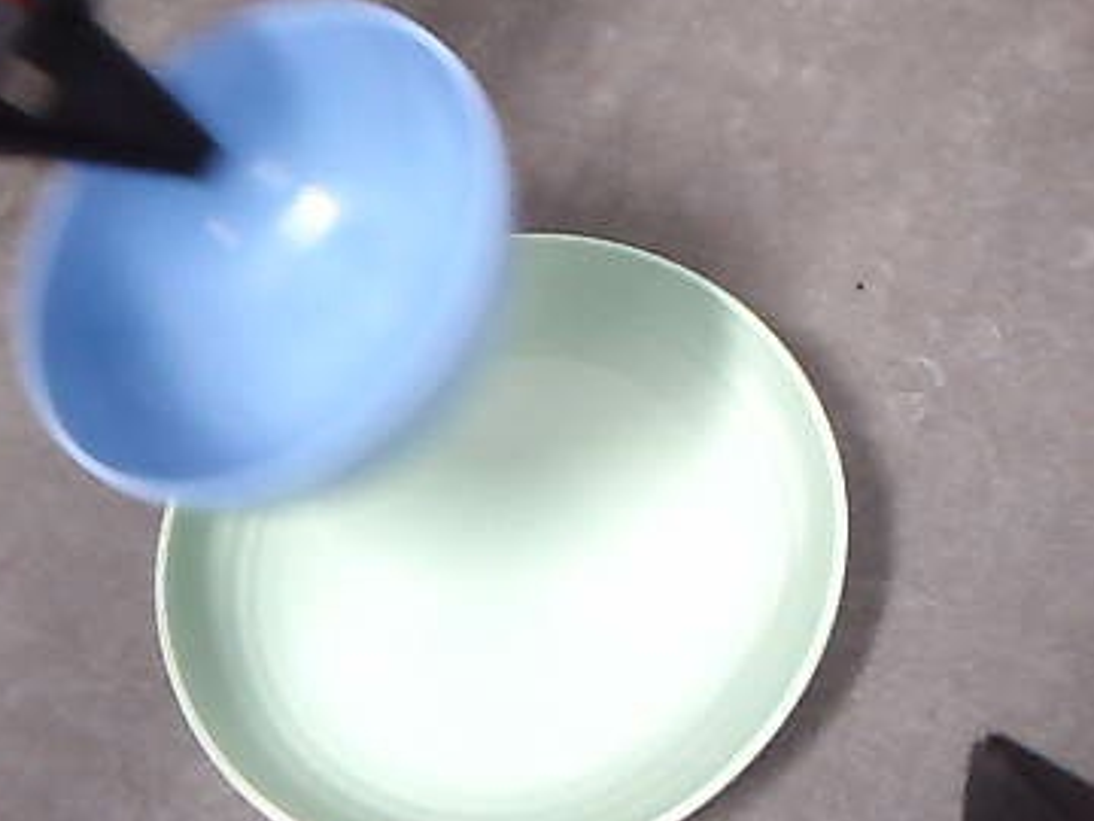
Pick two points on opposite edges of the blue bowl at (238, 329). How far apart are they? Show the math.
Real size ≈ 14.0 cm
Edge pixels: (75, 459), (464, 69)
Apparent size = √((464 - 75)² + (459 - 69)²) = 551 px
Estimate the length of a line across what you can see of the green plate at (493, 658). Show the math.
Real size ≈ 19.2 cm
Edge pixels: (253, 803), (800, 371)
Apparent size = √((800 - 253)² + (803 - 371)²) = 697 px
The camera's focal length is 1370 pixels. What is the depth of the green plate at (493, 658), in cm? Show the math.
Distance = focal length · real size / apparent size = 1370 · 19.2 / 697 = 37.7 cm
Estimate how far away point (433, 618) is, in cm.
40.2
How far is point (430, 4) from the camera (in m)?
0.524
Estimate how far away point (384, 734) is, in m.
0.389
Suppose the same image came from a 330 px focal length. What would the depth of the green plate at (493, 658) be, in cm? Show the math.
Distance = focal length · real size / apparent size = 330 · 19.2 / 697 = 9.1 cm
